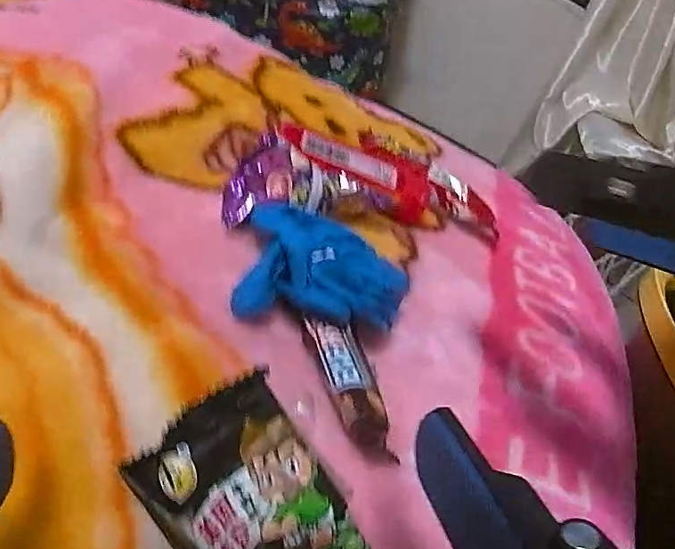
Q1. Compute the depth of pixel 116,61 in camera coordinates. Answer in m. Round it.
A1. 0.30 m

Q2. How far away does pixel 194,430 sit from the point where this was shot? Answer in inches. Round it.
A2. 5 in

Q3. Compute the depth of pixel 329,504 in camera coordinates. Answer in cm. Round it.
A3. 14 cm

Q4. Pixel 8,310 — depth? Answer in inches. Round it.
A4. 6 in

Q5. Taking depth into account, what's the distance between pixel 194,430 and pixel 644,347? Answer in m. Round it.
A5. 0.33 m

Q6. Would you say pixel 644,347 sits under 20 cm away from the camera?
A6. no

